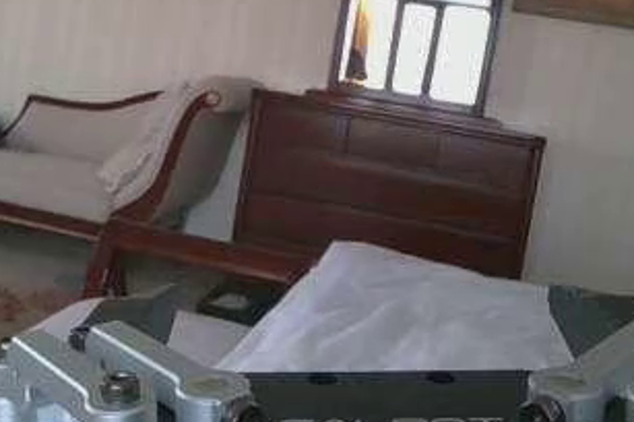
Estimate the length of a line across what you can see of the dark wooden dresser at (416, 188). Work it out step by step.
Physical size ~ 113.2 cm
Edge pixels: (245, 163), (531, 205)
Size in the image = sqrt((531 - 245)**2 + (205 - 163)**2) = 289 px
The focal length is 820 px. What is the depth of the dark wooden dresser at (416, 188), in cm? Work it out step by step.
Depth = focal length * physical size / size in the image = 820 * 113.2 / 289 = 321.2 cm
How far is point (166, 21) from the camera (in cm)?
379.9
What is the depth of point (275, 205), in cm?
326.5
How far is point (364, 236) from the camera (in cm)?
320.4
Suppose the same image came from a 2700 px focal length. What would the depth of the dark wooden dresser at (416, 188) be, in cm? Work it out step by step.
Depth = focal length * physical size / size in the image = 2700 * 113.2 / 289 = 1057.6 cm
